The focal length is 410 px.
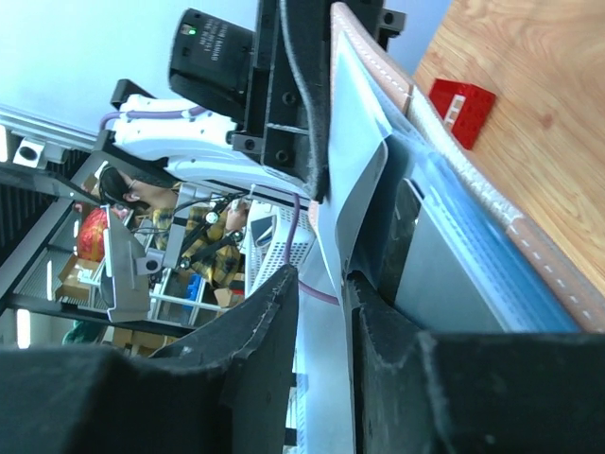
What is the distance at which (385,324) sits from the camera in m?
0.091

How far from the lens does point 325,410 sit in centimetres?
62.3

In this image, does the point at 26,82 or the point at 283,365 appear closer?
the point at 283,365

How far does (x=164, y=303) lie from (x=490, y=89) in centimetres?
441.2

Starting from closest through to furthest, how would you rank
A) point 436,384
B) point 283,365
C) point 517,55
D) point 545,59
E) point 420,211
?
point 436,384, point 420,211, point 283,365, point 545,59, point 517,55

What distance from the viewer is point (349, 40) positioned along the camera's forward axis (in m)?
0.119

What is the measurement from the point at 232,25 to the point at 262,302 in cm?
23.3

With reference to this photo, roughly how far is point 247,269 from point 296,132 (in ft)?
2.956

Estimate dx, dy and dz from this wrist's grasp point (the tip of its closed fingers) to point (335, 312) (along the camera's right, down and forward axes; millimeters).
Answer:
(50, 130, 548)

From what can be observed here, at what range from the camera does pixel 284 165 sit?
21.6 centimetres

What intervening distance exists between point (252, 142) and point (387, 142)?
0.460 feet

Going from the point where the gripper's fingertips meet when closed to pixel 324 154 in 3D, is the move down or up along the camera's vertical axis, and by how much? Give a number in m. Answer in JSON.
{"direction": "up", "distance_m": 0.044}

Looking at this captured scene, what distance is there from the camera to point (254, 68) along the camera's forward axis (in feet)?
0.708

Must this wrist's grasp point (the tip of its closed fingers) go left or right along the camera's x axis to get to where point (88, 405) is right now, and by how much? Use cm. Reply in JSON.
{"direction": "left", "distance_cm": 2.6}

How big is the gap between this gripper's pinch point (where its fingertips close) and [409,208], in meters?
0.063

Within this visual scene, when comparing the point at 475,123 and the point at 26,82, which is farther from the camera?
the point at 26,82

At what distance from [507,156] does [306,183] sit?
283mm

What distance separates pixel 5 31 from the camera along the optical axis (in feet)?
2.209

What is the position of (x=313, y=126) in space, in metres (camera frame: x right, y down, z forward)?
(0.005, -0.040, 0.161)

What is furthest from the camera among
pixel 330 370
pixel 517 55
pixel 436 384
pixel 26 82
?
pixel 26 82

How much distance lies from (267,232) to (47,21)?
0.598 metres

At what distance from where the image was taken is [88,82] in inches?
28.36

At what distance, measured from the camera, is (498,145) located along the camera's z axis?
0.388m

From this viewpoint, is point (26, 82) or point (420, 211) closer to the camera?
point (420, 211)

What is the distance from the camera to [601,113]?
280 millimetres

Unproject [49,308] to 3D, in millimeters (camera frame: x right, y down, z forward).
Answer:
(-2486, 808, 4208)

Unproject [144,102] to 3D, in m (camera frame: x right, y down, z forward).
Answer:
(-0.172, -0.136, 0.456)
